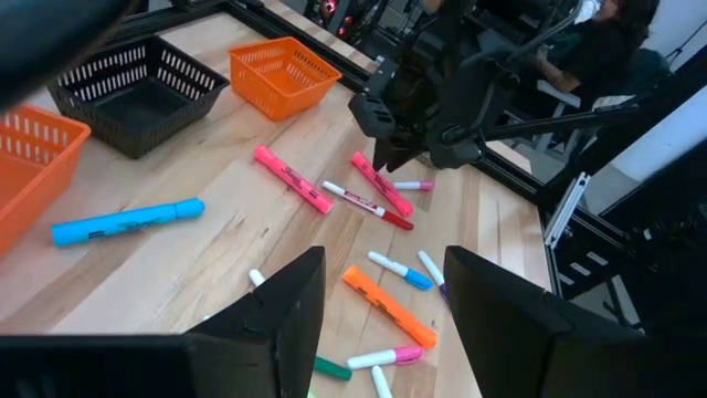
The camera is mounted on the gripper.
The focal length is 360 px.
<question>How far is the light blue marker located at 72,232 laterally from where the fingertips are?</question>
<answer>9.4 inches left</answer>
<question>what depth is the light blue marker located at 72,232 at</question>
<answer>11.2 inches</answer>
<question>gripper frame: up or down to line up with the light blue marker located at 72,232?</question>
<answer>down</answer>
